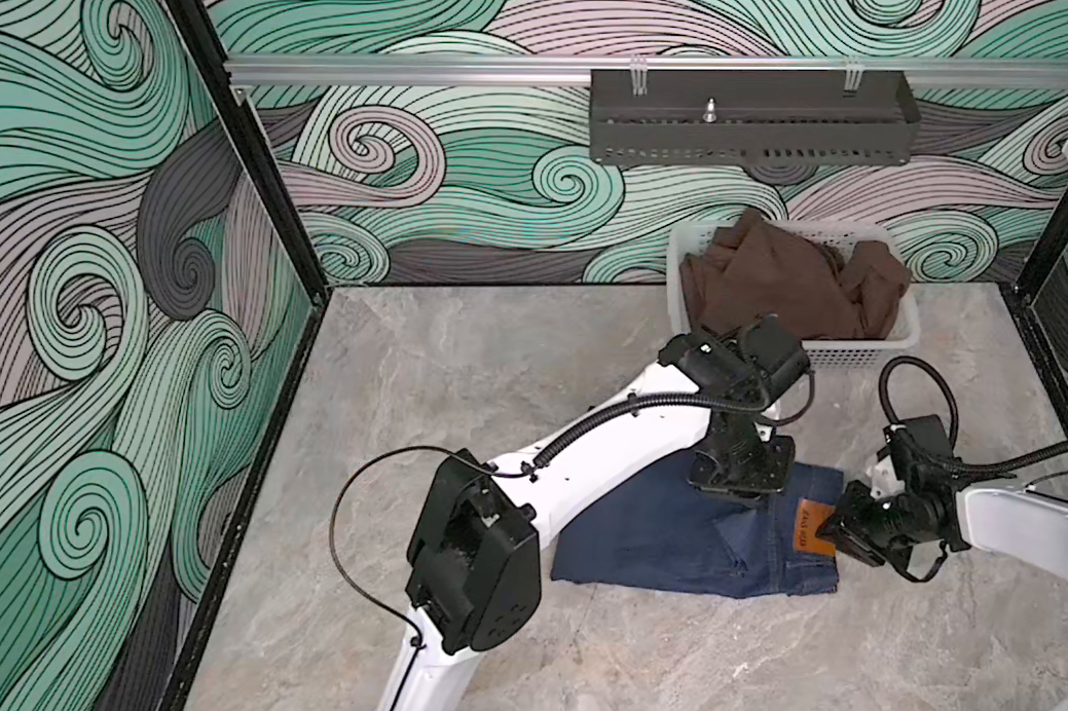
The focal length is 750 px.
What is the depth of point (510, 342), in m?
1.177
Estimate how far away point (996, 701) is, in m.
0.831
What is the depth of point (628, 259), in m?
1.250
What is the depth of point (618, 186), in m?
1.154
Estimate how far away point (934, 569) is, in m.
0.759
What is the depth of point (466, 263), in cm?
125.4
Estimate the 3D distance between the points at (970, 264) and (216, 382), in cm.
117.8
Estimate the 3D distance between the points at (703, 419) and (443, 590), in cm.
23.5
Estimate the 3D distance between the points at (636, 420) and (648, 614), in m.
0.413
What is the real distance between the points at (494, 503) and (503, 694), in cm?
39.4
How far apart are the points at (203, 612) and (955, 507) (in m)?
0.896
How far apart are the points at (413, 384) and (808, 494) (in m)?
0.594
